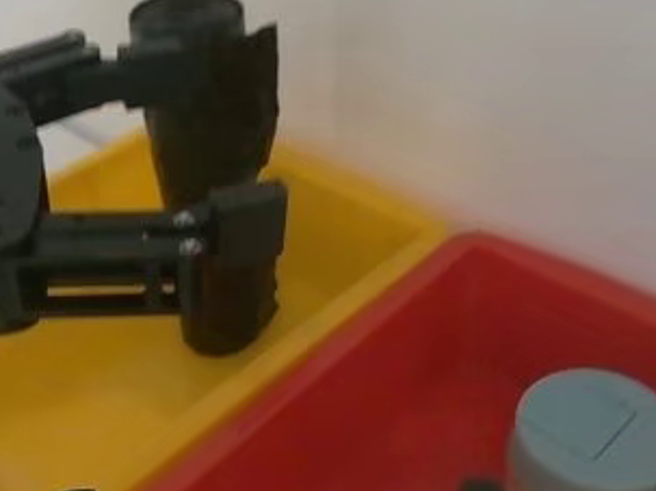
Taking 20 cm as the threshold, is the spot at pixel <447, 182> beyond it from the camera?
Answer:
yes
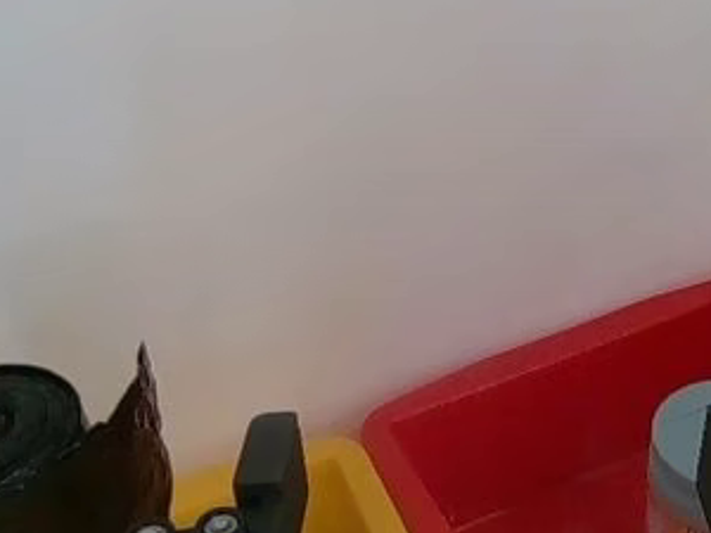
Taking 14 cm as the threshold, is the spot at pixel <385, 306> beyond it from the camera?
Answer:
yes
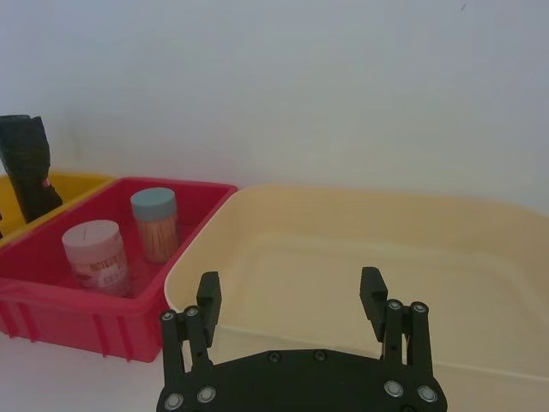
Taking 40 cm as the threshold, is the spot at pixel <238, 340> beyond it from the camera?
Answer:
no
